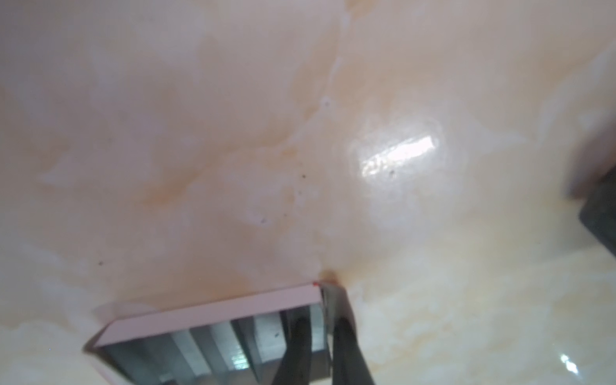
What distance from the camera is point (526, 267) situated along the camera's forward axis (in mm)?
96

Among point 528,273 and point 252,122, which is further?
point 528,273

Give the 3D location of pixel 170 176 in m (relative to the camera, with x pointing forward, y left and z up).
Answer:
(0.068, 0.035, 0.004)

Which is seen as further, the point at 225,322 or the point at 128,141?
the point at 225,322

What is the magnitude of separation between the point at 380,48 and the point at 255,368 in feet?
0.341

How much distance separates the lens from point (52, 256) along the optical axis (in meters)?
0.077

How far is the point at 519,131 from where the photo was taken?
0.069 meters

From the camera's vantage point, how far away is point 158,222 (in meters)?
0.074

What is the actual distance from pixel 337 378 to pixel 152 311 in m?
0.062

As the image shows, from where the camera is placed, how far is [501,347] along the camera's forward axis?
12.0 centimetres

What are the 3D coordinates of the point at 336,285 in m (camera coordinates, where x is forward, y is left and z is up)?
(0.091, -0.010, -0.030)

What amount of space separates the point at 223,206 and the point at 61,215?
4.0cm

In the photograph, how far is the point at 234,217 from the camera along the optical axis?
0.247 ft

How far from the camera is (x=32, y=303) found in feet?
0.276

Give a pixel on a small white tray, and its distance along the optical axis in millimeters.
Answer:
(206, 340), 91 millimeters

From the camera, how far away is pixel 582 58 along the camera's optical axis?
6.1 centimetres
